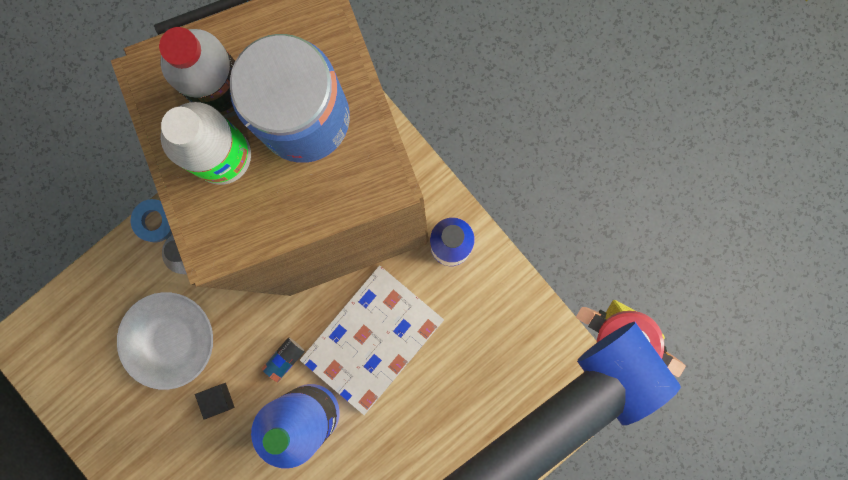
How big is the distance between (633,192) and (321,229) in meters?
1.388

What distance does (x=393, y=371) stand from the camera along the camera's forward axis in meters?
1.414

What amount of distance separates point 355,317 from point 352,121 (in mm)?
581

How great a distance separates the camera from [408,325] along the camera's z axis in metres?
1.419

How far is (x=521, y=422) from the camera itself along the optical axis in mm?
874

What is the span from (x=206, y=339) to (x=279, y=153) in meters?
0.646

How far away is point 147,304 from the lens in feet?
4.642

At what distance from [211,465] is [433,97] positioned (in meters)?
1.053

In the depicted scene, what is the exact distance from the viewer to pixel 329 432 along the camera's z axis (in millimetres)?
1313

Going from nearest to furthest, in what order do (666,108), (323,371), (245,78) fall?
(245,78), (323,371), (666,108)

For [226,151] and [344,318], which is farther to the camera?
[344,318]

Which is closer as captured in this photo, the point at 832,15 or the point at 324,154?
the point at 324,154

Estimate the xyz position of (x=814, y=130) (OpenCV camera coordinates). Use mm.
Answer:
(886, -249, 2148)

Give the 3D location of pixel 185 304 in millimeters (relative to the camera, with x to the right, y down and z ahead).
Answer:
(-358, 97, 1419)

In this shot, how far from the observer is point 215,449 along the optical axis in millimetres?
1425

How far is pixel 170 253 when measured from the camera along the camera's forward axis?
4.299ft

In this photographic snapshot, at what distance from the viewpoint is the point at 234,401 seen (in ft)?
4.693

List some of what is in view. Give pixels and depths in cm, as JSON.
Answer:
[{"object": "bottle", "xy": [295, 425], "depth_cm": 115.7}]
